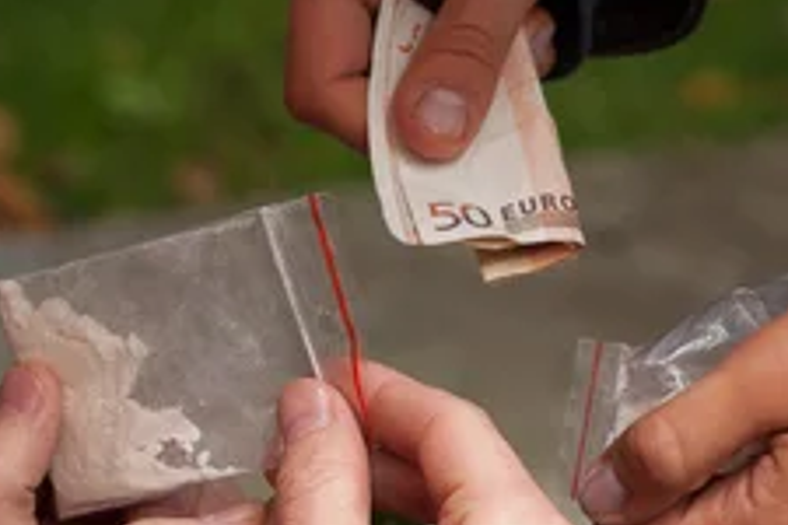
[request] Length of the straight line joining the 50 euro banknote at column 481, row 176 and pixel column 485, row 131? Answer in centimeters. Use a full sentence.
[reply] As the crow flies, the 50 euro banknote at column 481, row 176 to pixel column 485, row 131 is 1.1 cm.
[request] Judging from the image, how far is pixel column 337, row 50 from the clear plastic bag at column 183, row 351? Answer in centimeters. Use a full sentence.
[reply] The actual distance between pixel column 337, row 50 and the clear plastic bag at column 183, row 351 is close to 12.6 cm.
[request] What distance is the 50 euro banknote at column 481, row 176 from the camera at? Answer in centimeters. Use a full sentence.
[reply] The estimated depth of the 50 euro banknote at column 481, row 176 from the camera is 107.4 cm.
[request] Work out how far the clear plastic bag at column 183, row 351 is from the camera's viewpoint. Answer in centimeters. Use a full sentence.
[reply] The clear plastic bag at column 183, row 351 is at a depth of 99.9 cm.
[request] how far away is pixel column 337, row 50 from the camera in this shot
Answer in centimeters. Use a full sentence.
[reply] The distance from the camera to pixel column 337, row 50 comes out to 109.9 cm.
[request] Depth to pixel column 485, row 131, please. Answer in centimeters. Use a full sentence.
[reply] Pixel column 485, row 131 sits 107.8 cm from the camera.
